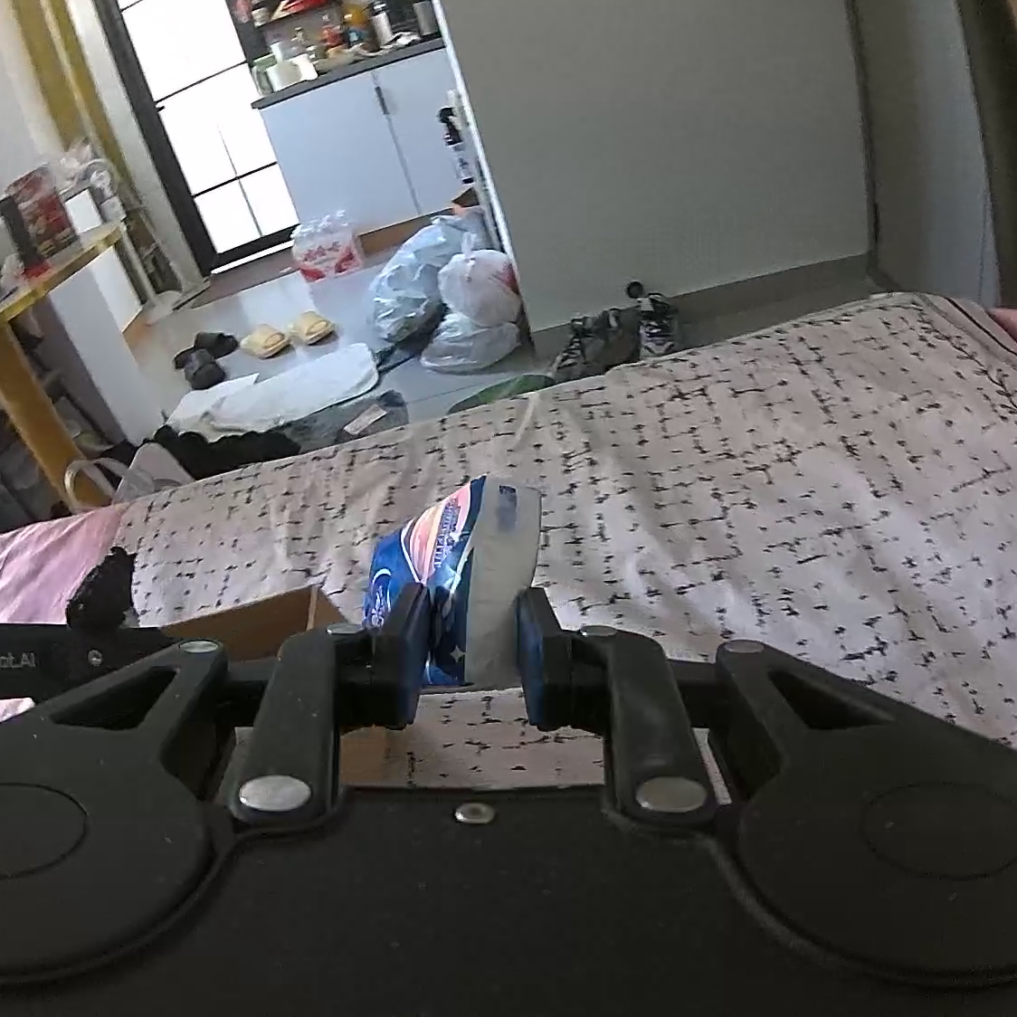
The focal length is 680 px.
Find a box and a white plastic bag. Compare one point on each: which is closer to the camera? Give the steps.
Box: pixel (252, 631), depth ≈ 36.3 cm
White plastic bag: pixel (479, 283), depth ≈ 158.2 cm
Comparison: 36.3 < 158.2
Closer: box
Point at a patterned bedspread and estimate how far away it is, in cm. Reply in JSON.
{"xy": [870, 488], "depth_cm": 41.3}
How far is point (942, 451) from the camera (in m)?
0.408
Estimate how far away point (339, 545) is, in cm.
54.5
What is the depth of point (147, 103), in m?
2.718
